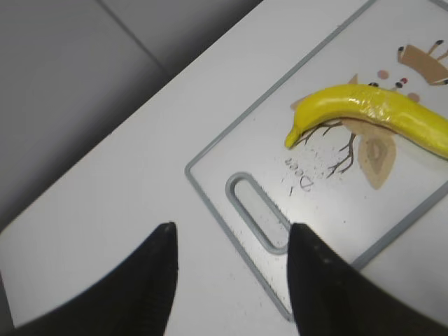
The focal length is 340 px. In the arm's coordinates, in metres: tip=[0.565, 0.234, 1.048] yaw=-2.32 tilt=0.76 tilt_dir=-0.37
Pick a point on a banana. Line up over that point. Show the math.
Banana: pixel (383, 108)
Spot straight below the gripper: (313, 271)
Gap right in the picture: about 0.085 m
Gap up in the picture: about 0.160 m
Picture right, in the arm's axes = (cos(yaw), sin(yaw)) = (cos(-2.32), sin(-2.32)) = (-0.681, -0.732)
Picture up, in the arm's axes = (-sin(yaw), cos(yaw)) = (0.732, -0.681)
Move = gap right * picture right + gap up * picture up = 0.085 * (-0.681, -0.732) + 0.160 * (0.732, -0.681) = (0.059, -0.171) m
New position = tip + move = (0.565, 0.234) + (0.059, -0.171) = (0.624, 0.063) m
Length of the move = sqrt(0.059^2 + (-0.171)^2) = 0.181 m
Lined up to begin with (within 0.02 m)? 0.181 >= 0.02, so no
